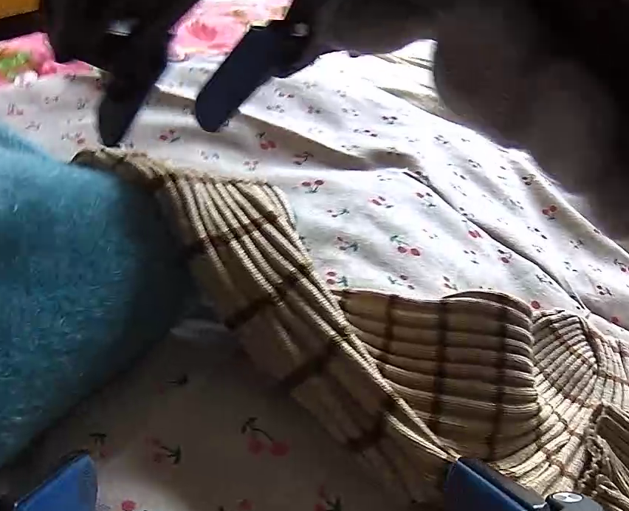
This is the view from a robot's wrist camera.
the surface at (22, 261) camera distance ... 16 centimeters
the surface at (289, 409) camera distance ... 20 centimeters
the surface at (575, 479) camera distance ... 20 centimeters
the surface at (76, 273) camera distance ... 17 centimeters
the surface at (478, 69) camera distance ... 8 centimeters
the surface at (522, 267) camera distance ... 35 centimeters
